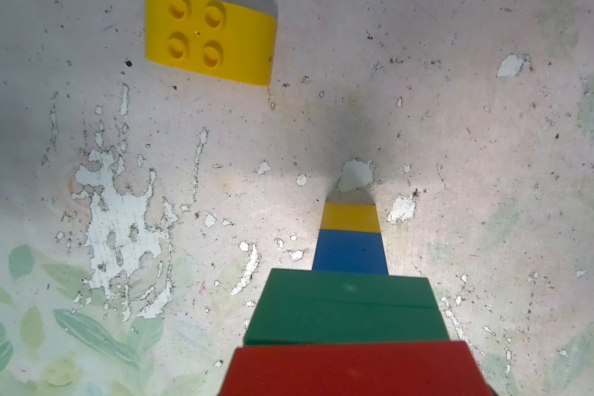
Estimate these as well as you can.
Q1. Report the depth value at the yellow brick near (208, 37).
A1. That's 0.162 meters.

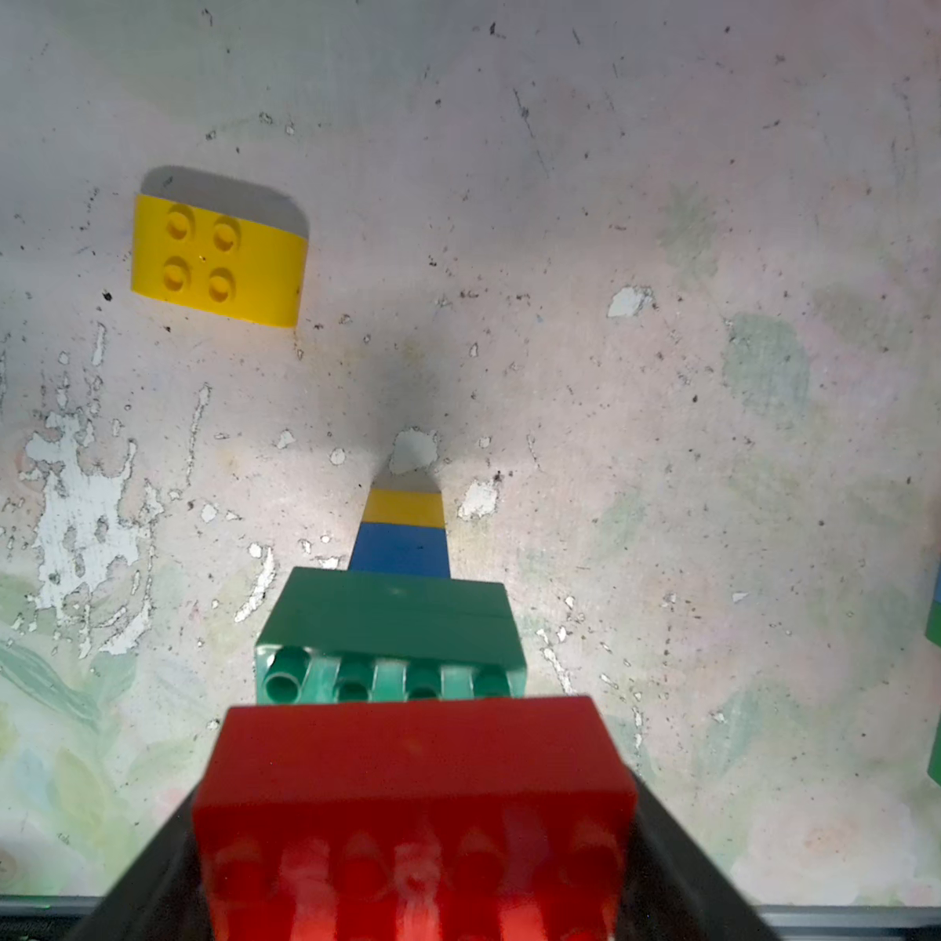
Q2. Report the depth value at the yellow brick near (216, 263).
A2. That's 0.191 meters.

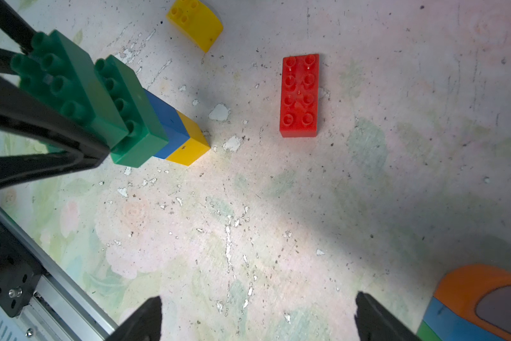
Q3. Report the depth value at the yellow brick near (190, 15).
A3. That's 0.221 meters.

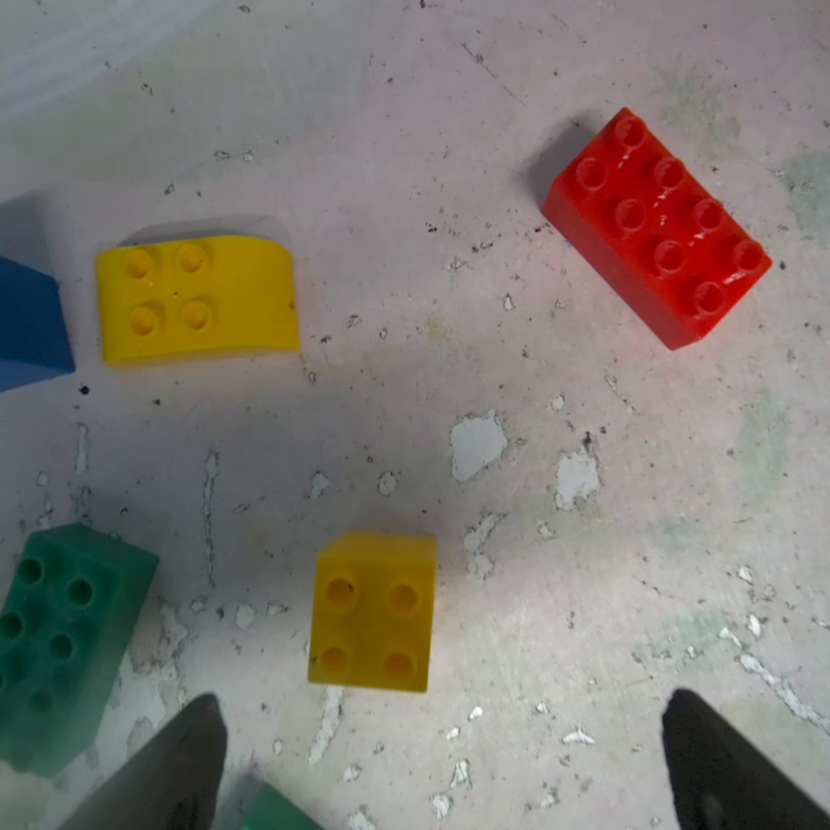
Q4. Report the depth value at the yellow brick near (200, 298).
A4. That's 0.154 meters.

